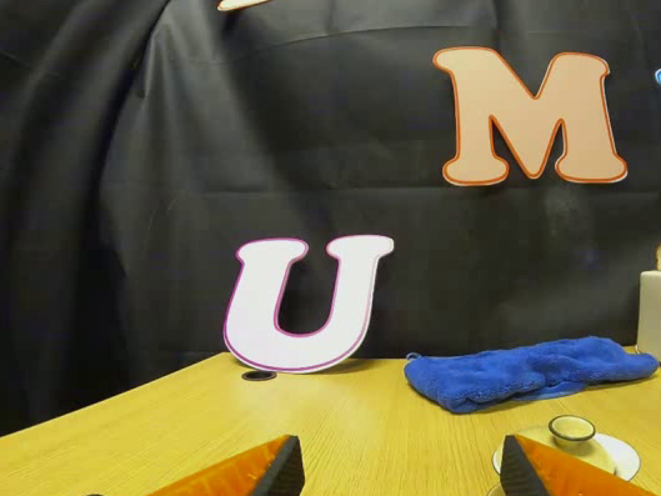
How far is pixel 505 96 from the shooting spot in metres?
0.650

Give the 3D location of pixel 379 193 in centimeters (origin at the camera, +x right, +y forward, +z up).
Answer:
(8.4, 69.4, 11.0)

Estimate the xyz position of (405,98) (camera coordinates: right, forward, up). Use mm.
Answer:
(129, 693, 321)

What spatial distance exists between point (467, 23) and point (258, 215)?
619 millimetres

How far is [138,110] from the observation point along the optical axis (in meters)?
0.660

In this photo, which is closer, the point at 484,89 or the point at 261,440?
the point at 261,440

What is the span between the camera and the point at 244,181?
731 millimetres

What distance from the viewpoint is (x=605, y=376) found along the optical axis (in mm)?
376

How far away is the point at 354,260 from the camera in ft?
2.256

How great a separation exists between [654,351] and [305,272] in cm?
61.3

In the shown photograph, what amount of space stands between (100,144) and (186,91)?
0.229 m

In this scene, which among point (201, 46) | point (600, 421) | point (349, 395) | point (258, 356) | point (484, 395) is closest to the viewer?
point (600, 421)

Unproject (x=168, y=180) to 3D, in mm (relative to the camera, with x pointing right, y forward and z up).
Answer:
(-312, 708, 145)

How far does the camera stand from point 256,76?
75.4cm

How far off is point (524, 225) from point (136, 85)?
2.577 feet

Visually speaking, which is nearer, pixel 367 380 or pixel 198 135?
pixel 367 380

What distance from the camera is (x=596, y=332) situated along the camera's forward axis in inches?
23.31

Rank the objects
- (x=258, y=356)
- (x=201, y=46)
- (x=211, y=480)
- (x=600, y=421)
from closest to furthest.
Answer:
(x=211, y=480) → (x=600, y=421) → (x=258, y=356) → (x=201, y=46)

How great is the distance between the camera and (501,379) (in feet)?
1.245

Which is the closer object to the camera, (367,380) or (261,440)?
(261,440)

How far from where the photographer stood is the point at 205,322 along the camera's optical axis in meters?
0.702

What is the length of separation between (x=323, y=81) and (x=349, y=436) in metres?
0.691

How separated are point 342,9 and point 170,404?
87.9cm
